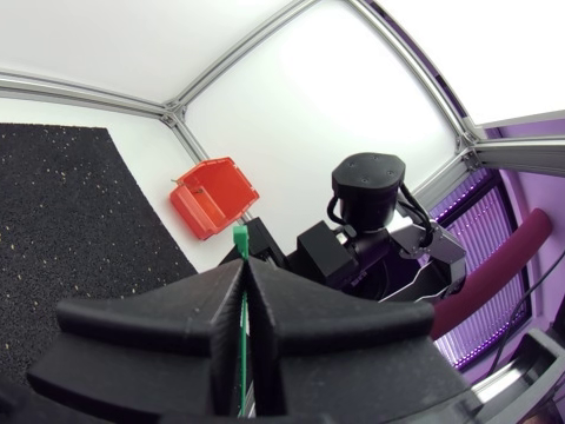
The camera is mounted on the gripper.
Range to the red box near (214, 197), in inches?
29.4in
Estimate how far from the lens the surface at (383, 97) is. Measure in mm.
738mm
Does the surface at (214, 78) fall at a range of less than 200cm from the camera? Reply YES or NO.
YES
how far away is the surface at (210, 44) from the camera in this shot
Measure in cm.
65.4cm
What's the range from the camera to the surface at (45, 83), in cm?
31.0cm
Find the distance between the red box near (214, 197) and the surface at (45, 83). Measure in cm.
54.1cm
